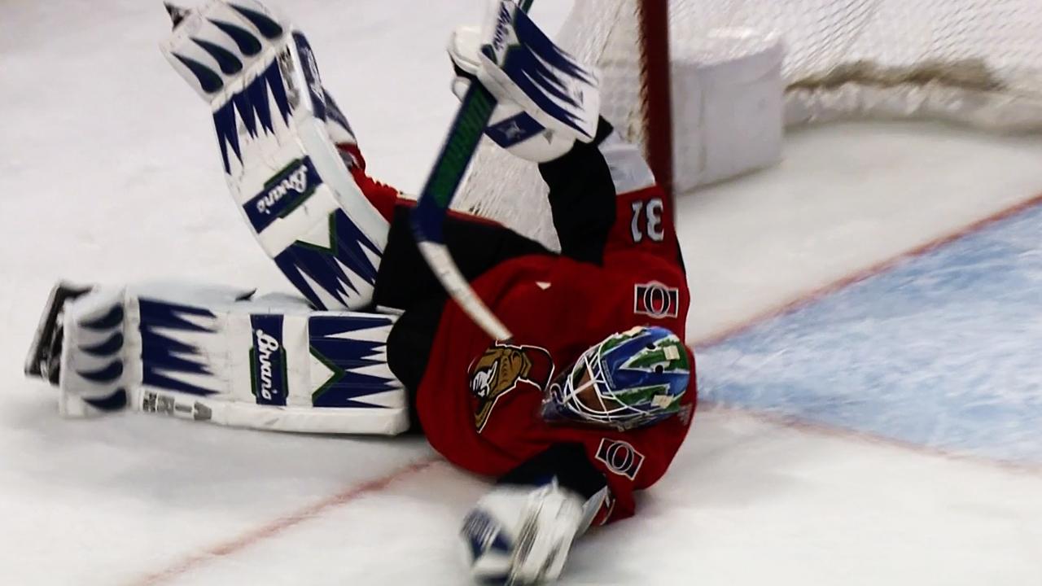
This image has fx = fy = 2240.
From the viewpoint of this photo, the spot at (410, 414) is 505cm away.
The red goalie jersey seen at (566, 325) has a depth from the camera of 487cm.
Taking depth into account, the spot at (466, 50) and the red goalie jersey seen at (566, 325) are 66cm apart.
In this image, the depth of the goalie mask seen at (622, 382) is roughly 447cm.
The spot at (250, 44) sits 516cm from the camera.
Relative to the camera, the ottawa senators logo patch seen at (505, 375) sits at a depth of 476cm.
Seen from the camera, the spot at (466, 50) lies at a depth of 461cm.
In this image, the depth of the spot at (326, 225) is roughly 506cm.
